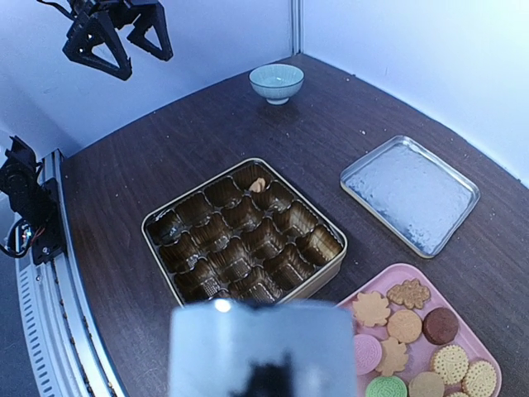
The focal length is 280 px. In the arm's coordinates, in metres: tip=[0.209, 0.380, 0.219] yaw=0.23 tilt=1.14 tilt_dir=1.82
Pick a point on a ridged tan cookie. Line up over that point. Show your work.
Ridged tan cookie: at (450, 360)
Going straight down, the gripper lands at: (283, 381)
Error right in the picture: about 0.185 m
Error up in the picture: about -0.005 m (measured in the arm's xy plane; from this camera angle, the point appears above the landing spot)
Picture right, in the arm's axes = (cos(yaw), sin(yaw)) = (cos(0.23), sin(0.23)) = (0.974, 0.228)
Picture up, in the arm's axes = (-sin(yaw), cos(yaw)) = (-0.228, 0.974)
Move = error right * picture right + error up * picture up = 0.185 * (0.974, 0.228) + (-0.005) * (-0.228, 0.974) = (0.181, 0.037) m
Target = tip + move = (0.209, 0.380) + (0.181, 0.037) = (0.390, 0.417) m
Distance to move = sqrt(0.181^2 + 0.037^2) = 0.185 m
Lined up to begin with (within 0.02 m)? 0.185 >= 0.02, so no
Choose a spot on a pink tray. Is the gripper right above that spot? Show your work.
Pink tray: at (421, 351)
Going straight down, the gripper lands at: (283, 381)
Error right in the picture: about 0.154 m
Error up in the picture: about 0.014 m
Picture right, in the arm's axes = (cos(yaw), sin(yaw)) = (cos(0.23), sin(0.23)) = (0.974, 0.228)
Picture up, in the arm's axes = (-sin(yaw), cos(yaw)) = (-0.228, 0.974)
Move = error right * picture right + error up * picture up = 0.154 * (0.974, 0.228) + 0.014 * (-0.228, 0.974) = (0.147, 0.049) m
Target = tip + move = (0.209, 0.380) + (0.147, 0.049) = (0.356, 0.429) m
Distance to move = sqrt(0.147^2 + 0.049^2) = 0.155 m
Lined up (within 0.02 m)? 0.155 >= 0.02, so no
